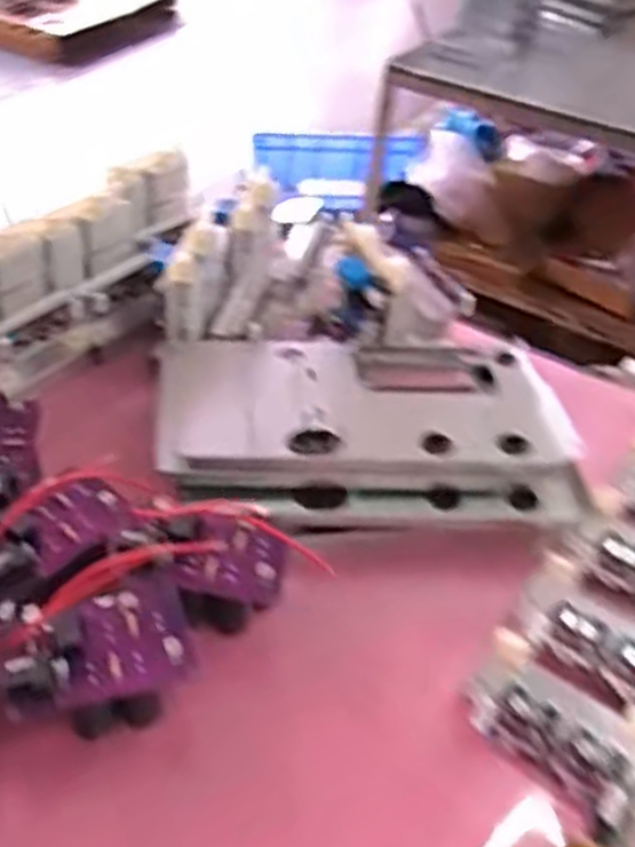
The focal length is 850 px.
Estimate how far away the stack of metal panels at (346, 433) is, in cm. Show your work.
Opposite edges: (153, 433), (577, 433)
Physical size ≈ 41.0 cm
Size in the image = 577 - 153 = 424 px
Distance from the camera = focal length * physical size / size in the image = 850 * 41.0 / 424 = 82.2 cm
